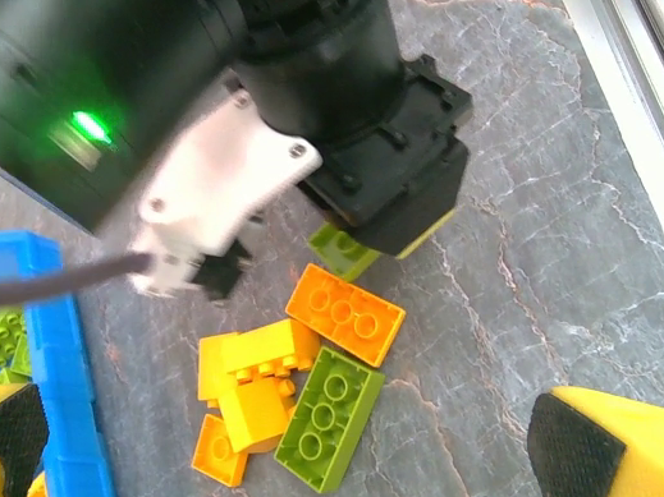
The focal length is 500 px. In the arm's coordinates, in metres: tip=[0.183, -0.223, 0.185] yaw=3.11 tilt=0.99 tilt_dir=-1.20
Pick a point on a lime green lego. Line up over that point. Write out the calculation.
Lime green lego: at (340, 394)
Spot straight below the gripper: (492, 430)
Error right in the picture ~ -0.070 m
Error up in the picture ~ 0.019 m
Picture right, in the arm's axes = (cos(yaw), sin(yaw)) = (cos(3.11), sin(3.11)) = (-1.000, 0.032)
Picture up, in the arm's axes = (-sin(yaw), cos(yaw)) = (-0.032, -1.000)
Move = error right * picture right + error up * picture up = -0.070 * (-1.000, 0.032) + 0.019 * (-0.032, -1.000) = (0.069, -0.021) m
New position = tip + move = (0.183, -0.223) + (0.069, -0.021) = (0.252, -0.244) m
Distance to move = sqrt(0.069**2 + (-0.021)**2) = 0.072 m
Lined up before the move (within 0.02 m)? 0.072 >= 0.02, so no
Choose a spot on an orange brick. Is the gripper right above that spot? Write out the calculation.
Orange brick: at (343, 312)
Spot straight below the gripper: (492, 430)
Error right in the picture ~ -0.062 m
Error up in the picture ~ 0.060 m
Picture right, in the arm's axes = (cos(yaw), sin(yaw)) = (cos(3.11), sin(3.11)) = (-1.000, 0.032)
Picture up, in the arm's axes = (-sin(yaw), cos(yaw)) = (-0.032, -1.000)
Move = error right * picture right + error up * picture up = -0.062 * (-1.000, 0.032) + 0.060 * (-0.032, -1.000) = (0.060, -0.062) m
New position = tip + move = (0.183, -0.223) + (0.060, -0.062) = (0.243, -0.285) m
Distance to move = sqrt(0.060**2 + (-0.062)**2) = 0.086 m
Lined up (within 0.02 m)? 0.086 >= 0.02, so no
